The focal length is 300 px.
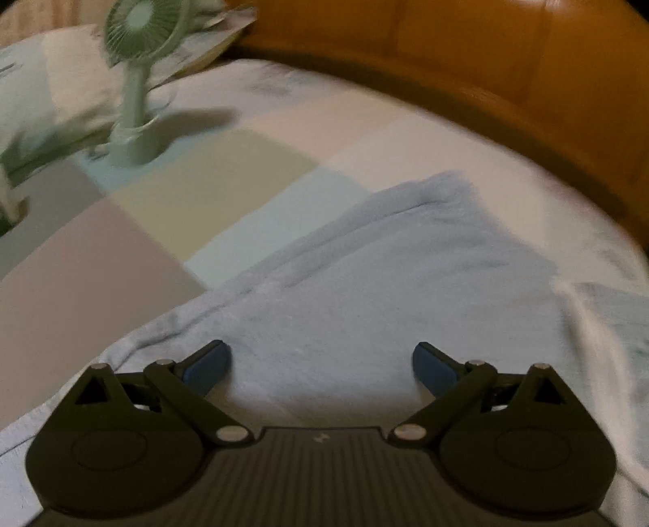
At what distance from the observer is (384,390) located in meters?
0.14

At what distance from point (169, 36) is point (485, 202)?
13.54 inches

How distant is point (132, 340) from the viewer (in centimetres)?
13.3

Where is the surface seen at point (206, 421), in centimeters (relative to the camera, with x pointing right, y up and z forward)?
(-2.7, -3.5, 6.2)

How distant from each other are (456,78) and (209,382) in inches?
21.54

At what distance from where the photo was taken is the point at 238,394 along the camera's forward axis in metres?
0.13

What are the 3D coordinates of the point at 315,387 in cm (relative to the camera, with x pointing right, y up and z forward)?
(-0.3, -5.4, 13.9)

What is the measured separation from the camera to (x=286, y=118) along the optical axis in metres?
0.34

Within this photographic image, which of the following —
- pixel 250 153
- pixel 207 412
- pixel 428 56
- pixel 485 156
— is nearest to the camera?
pixel 207 412

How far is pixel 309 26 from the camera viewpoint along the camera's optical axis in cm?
47.5

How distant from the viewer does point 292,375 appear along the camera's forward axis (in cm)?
14.2

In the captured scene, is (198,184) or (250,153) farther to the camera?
(250,153)

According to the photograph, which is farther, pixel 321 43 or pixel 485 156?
pixel 321 43

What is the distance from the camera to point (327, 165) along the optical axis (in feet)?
0.89

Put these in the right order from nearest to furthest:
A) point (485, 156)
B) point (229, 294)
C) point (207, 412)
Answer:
1. point (207, 412)
2. point (229, 294)
3. point (485, 156)

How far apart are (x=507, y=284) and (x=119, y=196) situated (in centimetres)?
31.3

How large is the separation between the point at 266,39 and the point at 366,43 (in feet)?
0.83

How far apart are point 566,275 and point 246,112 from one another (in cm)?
40.6

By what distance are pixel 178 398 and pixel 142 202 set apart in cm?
19.8

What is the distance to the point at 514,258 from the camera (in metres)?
0.20

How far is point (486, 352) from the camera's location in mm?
152

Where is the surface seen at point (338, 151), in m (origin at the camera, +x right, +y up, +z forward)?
(0.017, 0.125, 0.291)

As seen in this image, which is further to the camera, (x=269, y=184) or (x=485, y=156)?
(x=485, y=156)
